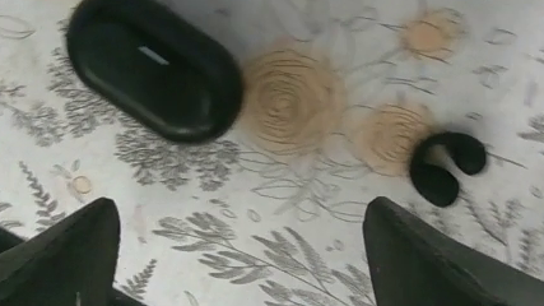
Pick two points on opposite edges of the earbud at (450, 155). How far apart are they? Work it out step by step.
True size ≈ 2.6 cm
Edge pixels: (419, 192), (469, 135)
Size in pixels = √((469 − 419)² + (192 − 135)²) = 76 px
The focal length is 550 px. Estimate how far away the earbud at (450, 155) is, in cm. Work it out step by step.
Depth = focal length × true size / size in pixels = 550 × 2.6 / 76 = 18.8 cm
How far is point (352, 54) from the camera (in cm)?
19.1
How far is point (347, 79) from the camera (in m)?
0.194
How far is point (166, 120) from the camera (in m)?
0.187
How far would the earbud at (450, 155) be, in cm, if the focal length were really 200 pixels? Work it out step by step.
Depth = focal length × true size / size in pixels = 200 × 2.6 / 76 = 6.8 cm
